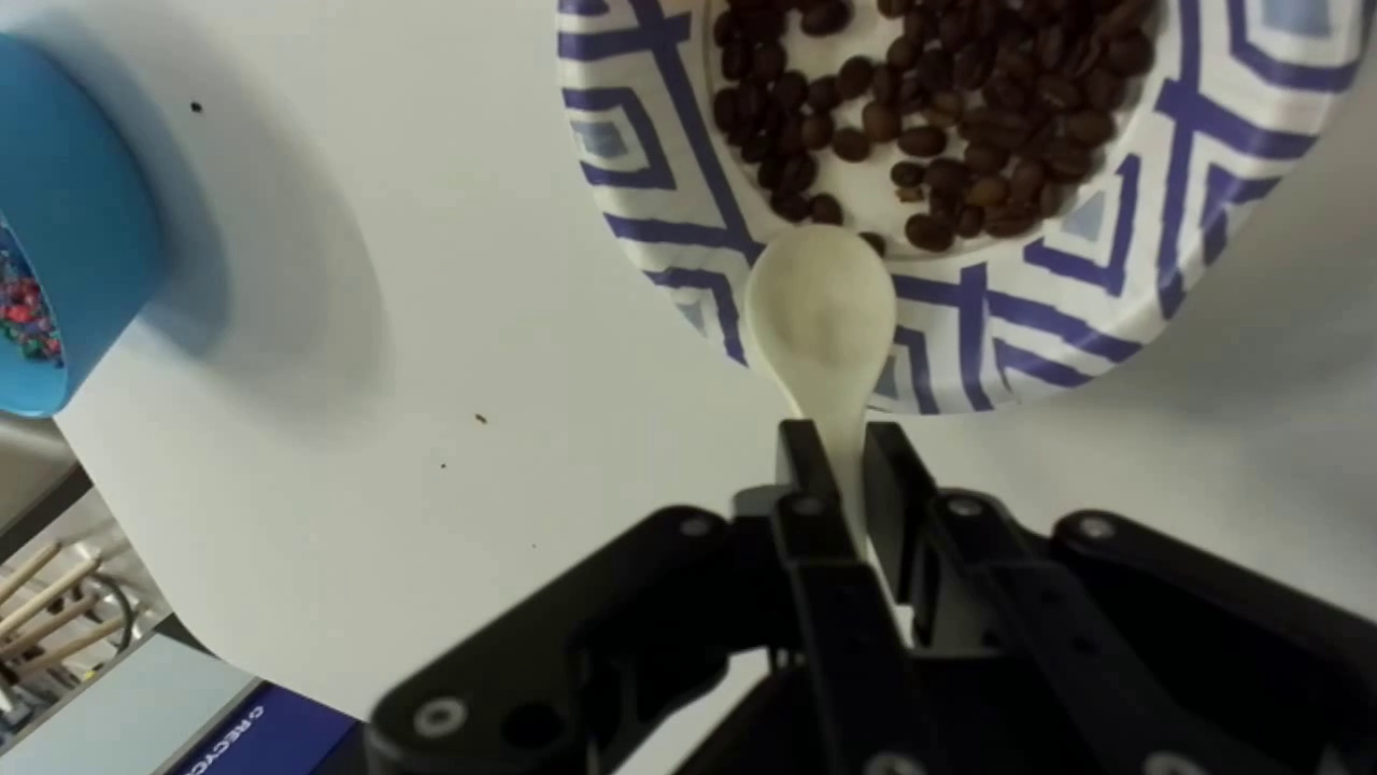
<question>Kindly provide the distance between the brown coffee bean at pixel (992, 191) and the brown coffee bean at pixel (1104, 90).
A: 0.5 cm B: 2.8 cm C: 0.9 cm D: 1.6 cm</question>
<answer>B</answer>
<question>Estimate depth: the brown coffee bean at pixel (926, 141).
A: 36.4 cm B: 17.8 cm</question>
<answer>B</answer>
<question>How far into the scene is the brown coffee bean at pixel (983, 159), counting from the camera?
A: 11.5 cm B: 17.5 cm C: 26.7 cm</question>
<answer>B</answer>
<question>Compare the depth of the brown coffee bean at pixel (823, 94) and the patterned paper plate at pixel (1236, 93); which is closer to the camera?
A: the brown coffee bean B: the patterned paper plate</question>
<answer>B</answer>
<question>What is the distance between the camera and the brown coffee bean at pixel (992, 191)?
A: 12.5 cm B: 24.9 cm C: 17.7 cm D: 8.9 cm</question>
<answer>C</answer>
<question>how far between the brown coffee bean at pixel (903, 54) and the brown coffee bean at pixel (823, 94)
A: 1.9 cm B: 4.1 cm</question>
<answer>A</answer>
